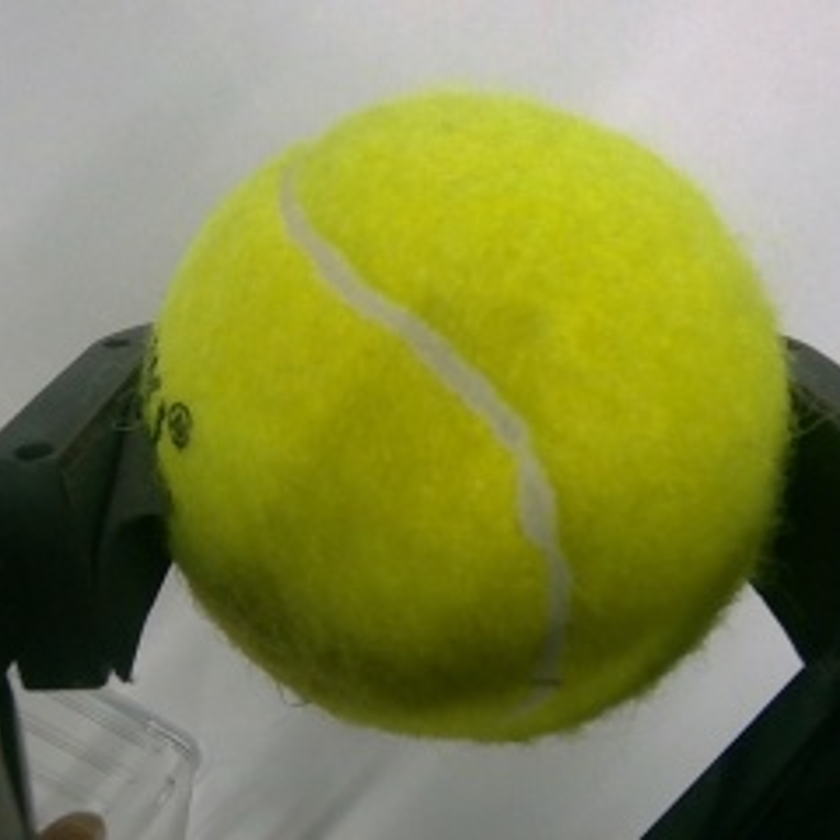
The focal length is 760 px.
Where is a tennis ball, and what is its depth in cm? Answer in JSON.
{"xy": [467, 418], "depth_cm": 6.8}
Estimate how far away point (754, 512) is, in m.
0.076
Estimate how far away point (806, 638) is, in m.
0.086
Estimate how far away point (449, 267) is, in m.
0.070
